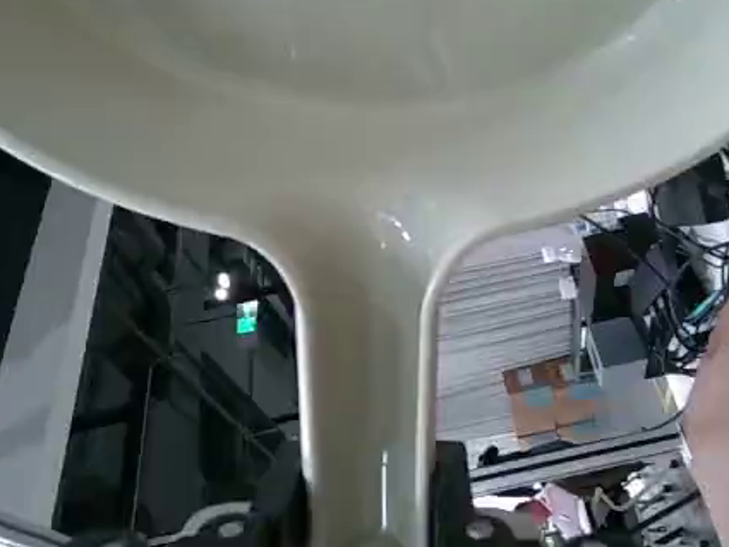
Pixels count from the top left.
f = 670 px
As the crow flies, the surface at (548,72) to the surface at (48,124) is 12.2 centimetres.
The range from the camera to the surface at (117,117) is 16.1 centimetres.
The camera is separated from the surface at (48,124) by 14.8 centimetres.
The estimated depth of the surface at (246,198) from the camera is 15.4 centimetres.
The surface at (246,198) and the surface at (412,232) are 3.9 centimetres apart.
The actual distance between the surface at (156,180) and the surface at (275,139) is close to 3.3 centimetres.
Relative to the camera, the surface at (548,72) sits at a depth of 17.3 centimetres.
